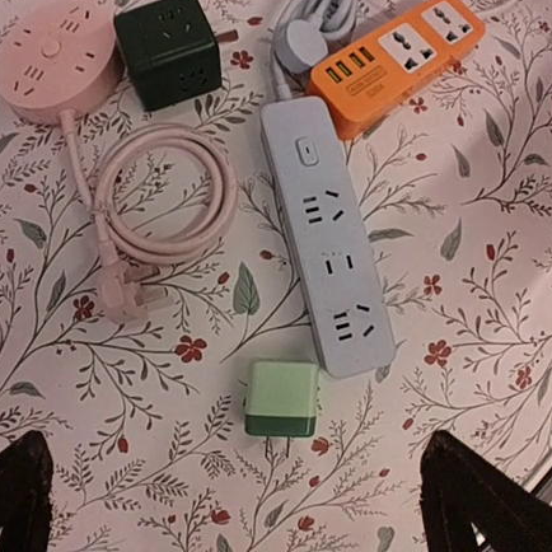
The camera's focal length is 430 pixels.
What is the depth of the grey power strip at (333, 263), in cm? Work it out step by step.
Physical span ≈ 17.2 cm
Opposite edges: (288, 100), (364, 371)
Span in pixels = √((364 - 288)² + (371 - 100)²) = 281 px
Distance from the camera = focal length · physical span / span in pixels = 430 · 17.2 / 281 = 26.3 cm
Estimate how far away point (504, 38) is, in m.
0.305
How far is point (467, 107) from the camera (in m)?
0.293
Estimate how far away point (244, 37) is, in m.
0.306
